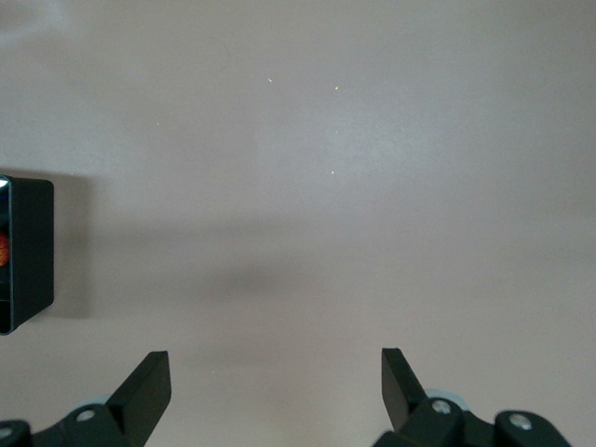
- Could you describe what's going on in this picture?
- Two black gripper fingers reach in from the bottom of the view over a plain, pale grey surface with a soft sheen. At the left edge there is part of a dark, box-like container with something reddish-orange inside. The rest of the surface is mostly empty, apart from a few tiny specks.
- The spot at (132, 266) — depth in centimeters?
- 62.8 cm
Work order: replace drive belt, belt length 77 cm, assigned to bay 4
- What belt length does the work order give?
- The work order gives a belt length of 77 cm.
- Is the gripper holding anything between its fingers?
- No, nothing.
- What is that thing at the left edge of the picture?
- It's a dark, box-like container, only partly in view.
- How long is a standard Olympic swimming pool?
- An Olympic swimming pool is 50 metres long.
